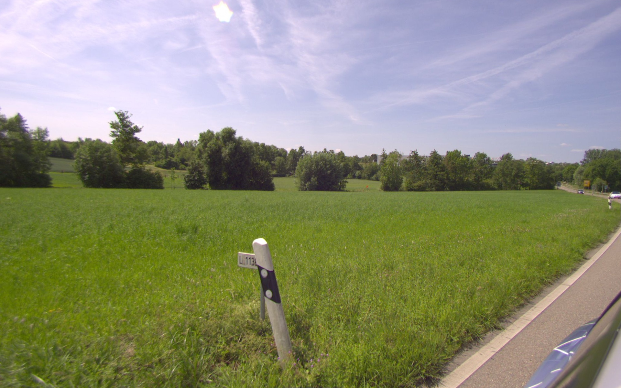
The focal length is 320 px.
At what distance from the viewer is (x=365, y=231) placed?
9.32m

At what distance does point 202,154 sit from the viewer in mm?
70601

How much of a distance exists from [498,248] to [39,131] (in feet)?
226

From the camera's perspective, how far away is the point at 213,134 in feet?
229

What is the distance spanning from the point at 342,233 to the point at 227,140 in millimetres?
66387

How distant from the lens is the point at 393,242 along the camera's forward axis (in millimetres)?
7723

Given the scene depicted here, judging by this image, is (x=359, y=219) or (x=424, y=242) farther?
(x=359, y=219)

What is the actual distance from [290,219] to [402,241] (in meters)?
4.90

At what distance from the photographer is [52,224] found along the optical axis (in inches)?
339

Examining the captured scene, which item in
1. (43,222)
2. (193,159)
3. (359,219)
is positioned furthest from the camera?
(193,159)

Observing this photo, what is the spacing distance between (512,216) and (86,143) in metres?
62.7

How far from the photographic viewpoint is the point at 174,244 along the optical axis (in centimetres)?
668

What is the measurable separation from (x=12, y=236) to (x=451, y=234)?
10.5 meters

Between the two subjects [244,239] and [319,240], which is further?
[319,240]

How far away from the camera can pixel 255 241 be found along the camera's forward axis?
295 inches

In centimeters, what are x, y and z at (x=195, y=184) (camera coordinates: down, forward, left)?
(-124, 6664, 2301)

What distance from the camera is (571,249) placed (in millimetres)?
7209

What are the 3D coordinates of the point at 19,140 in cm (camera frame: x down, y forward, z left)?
(-732, 4908, 4379)

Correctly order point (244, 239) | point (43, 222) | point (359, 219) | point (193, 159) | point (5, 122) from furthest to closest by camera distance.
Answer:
point (193, 159) > point (5, 122) > point (359, 219) > point (43, 222) > point (244, 239)

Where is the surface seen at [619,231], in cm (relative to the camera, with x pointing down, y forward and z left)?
(154, 1237, -1205)

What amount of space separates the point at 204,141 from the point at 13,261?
66710 mm

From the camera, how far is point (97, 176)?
5498cm

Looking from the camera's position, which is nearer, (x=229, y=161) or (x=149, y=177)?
(x=149, y=177)
